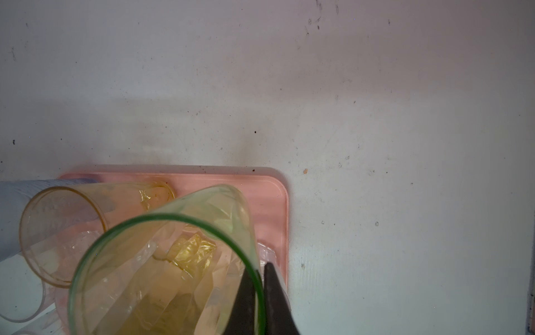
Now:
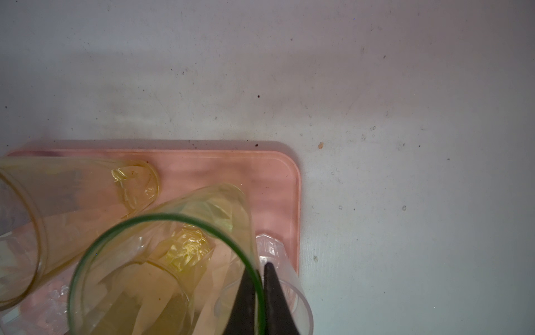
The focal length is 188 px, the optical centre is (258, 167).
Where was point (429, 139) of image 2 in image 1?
[395, 167]
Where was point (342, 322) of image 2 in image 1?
[327, 324]
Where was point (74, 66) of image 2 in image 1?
[114, 108]
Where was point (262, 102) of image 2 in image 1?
[258, 137]
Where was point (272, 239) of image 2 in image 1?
[265, 247]
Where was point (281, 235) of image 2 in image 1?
[272, 244]
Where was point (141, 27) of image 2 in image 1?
[166, 80]
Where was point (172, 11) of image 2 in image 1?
[190, 68]
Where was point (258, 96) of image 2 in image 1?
[255, 132]
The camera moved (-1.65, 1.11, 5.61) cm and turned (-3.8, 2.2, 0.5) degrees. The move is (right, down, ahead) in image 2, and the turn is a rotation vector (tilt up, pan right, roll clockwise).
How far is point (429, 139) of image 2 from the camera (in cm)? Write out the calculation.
In image 1: (395, 167)
Lens distortion: small
Corrected for the turn = (395, 167) rotated by (3.8, -2.2, -0.5) degrees = (384, 154)
Parallax in x = 384 - 429 = -45 px
Pixels from centre = 384 - 258 = 126 px
Depth = (focal length * move right - pixels from centre * move ahead) / parallax = (188 * (-1.65) - 126 * 5.61) / (-45) = (-310.2 - 706.86) / (-45) = -1017.06 / (-45) = 22.6 cm
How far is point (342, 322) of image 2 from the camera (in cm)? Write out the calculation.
In image 1: (327, 324)
Lens distortion: small, but non-square pixels can throw off triangulation
Depth by eye ≈ 25.6 cm
